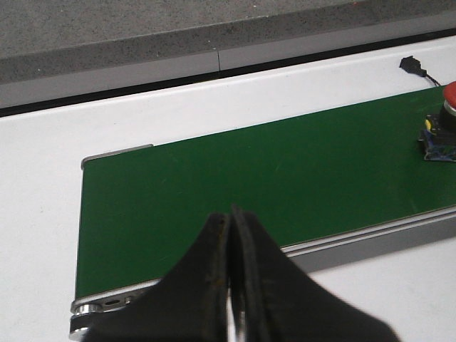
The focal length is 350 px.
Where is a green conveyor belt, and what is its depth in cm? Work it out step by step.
Location: (335, 171)
Edges: (80, 230), (418, 146)
Size in the image = sqrt((418 - 80)^2 + (230 - 146)^2) = 348 px
Physical size ≈ 34.1 cm
Distance = focal length * physical size / size in the image = 350 * 34.1 / 348 = 34.3 cm
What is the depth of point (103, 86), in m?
0.542
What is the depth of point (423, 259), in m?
0.353
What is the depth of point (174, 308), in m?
0.064
